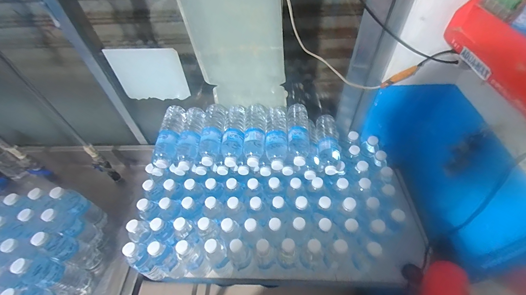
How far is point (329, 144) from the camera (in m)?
0.715
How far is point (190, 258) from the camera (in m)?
0.644
